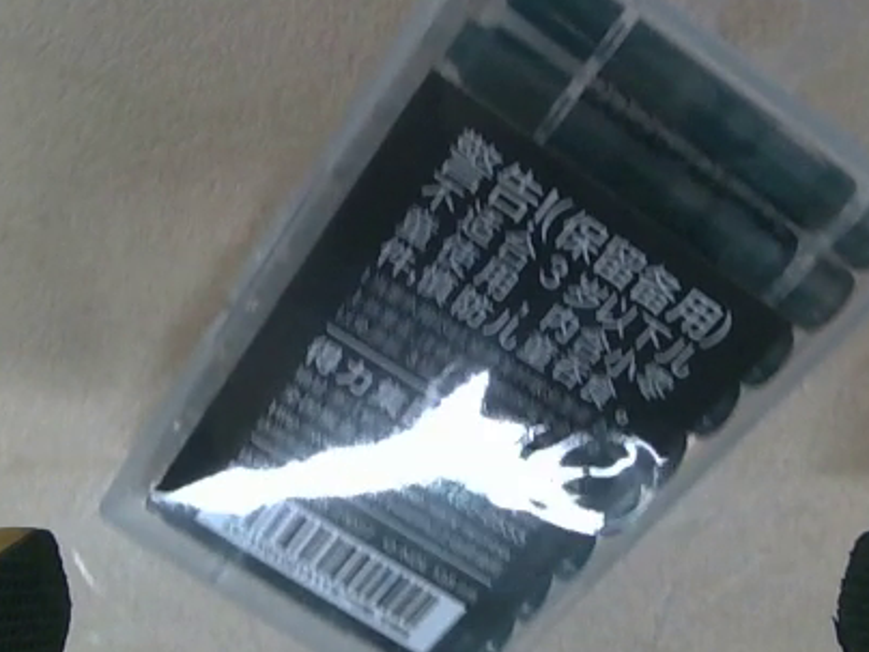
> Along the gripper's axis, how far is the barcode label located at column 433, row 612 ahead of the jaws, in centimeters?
About 0.5 cm.
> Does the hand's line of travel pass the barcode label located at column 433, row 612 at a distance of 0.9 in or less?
Yes.
